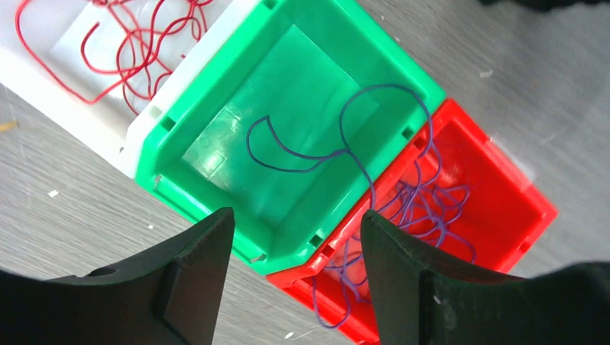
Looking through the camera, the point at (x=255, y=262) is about 23.1 centimetres away.
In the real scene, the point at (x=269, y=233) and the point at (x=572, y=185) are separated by 30.0 centimetres, point to point.
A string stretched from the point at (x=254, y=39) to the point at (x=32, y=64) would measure 14.8 centimetres.
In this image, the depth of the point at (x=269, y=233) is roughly 26.0 centimetres.
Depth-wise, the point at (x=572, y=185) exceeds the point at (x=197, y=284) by 20.3 centimetres.
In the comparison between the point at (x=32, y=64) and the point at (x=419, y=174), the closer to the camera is the point at (x=32, y=64).
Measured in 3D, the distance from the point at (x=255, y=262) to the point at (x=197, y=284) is 13.4 centimetres.
